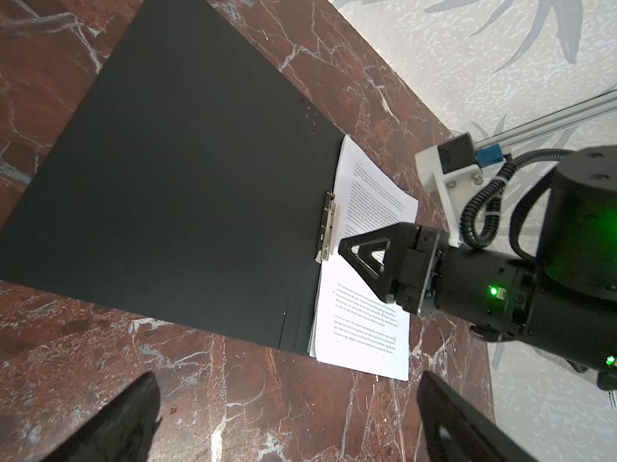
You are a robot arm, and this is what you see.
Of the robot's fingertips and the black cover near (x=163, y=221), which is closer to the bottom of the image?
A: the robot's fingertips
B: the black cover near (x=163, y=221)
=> A
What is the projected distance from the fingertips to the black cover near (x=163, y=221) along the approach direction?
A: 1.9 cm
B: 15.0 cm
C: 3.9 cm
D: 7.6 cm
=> B
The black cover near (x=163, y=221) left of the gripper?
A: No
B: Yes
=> B
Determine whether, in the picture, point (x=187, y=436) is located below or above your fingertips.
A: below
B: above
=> A
